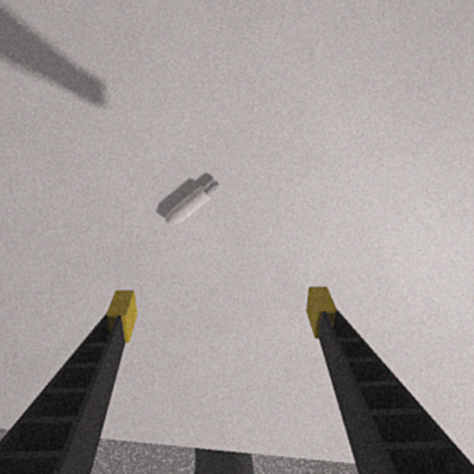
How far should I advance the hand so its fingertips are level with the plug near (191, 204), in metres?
0.105 m
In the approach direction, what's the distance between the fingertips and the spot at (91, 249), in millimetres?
111 mm
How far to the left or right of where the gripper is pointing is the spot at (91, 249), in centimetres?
9.7 cm to the left
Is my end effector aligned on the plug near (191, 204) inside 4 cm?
yes
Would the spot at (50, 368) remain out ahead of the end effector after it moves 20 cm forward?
no
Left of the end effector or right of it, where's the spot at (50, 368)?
left
